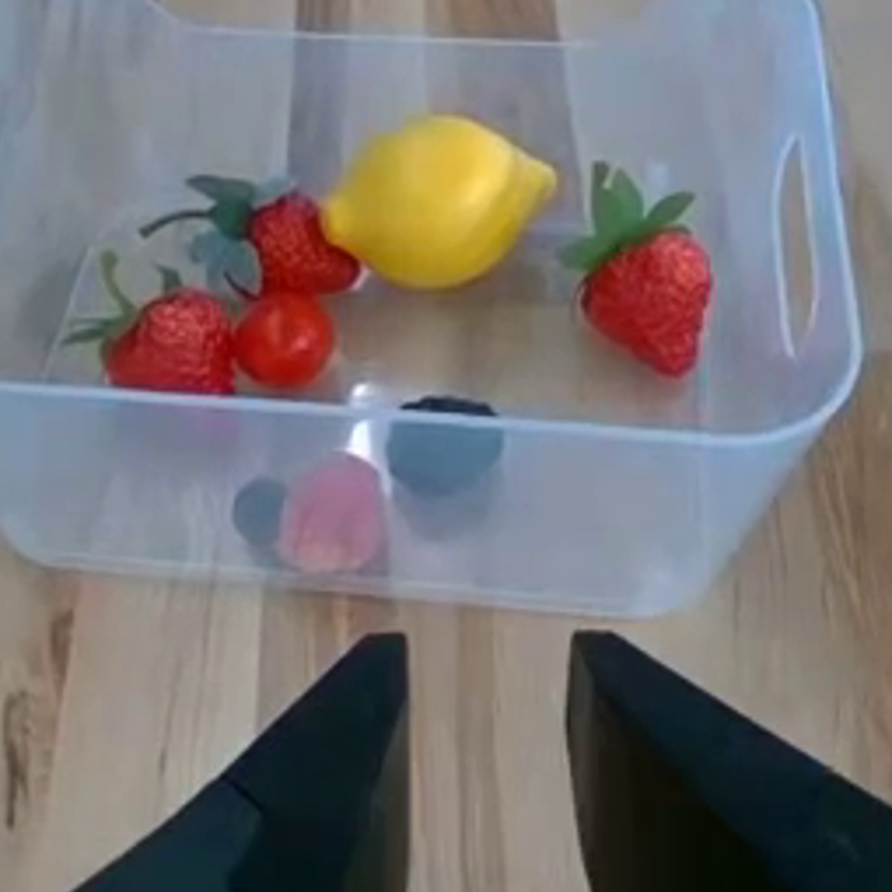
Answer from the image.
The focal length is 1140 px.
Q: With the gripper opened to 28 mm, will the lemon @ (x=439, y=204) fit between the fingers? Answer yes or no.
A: No
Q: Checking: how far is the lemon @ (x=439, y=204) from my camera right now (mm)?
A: Roughly 276 mm
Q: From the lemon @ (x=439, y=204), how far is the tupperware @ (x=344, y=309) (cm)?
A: Roughly 4.9 cm
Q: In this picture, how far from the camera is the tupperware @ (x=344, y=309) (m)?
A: Roughly 0.315 m
